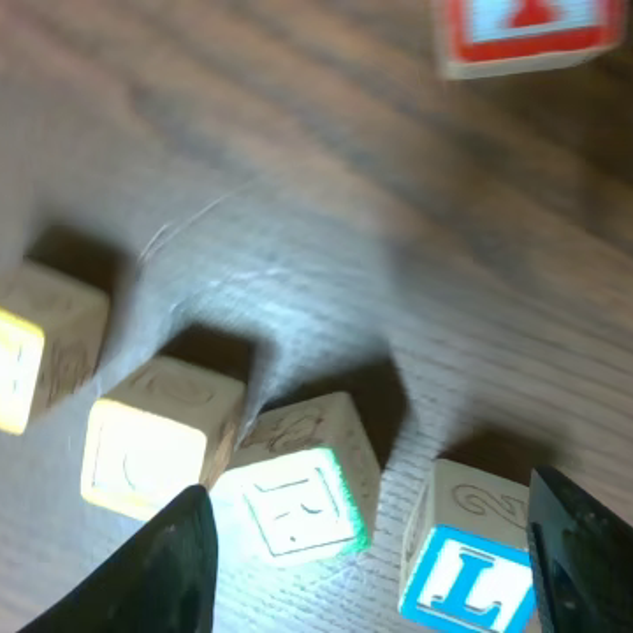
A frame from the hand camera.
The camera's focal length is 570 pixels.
[request] Would the fish-picture cube at (303, 473) be to the left of the fingers in this picture? Reply YES or NO.
[reply] YES
[request] which way from the gripper is the yellow cube at (14, 327) in the image, left or right?
[reply] left
[request] The fish-picture cube at (303, 473) doesn't move. Which direction in the frame, up or down, does the yellow cube at (14, 327) have to travel to reach it?
[reply] down
[request] Would the gripper's fingertips pass the yellow cube at (14, 327) on a forward move of 100 mm? Reply YES or NO.
[reply] YES
